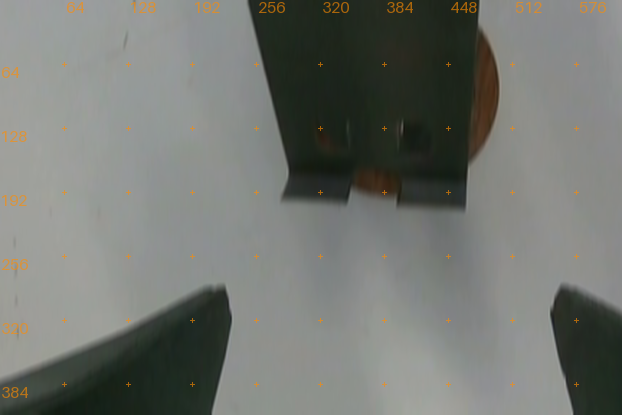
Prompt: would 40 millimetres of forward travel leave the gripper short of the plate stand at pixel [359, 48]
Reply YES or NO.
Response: YES

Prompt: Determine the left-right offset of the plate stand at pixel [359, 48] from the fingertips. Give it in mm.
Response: Left: 9 millimetres

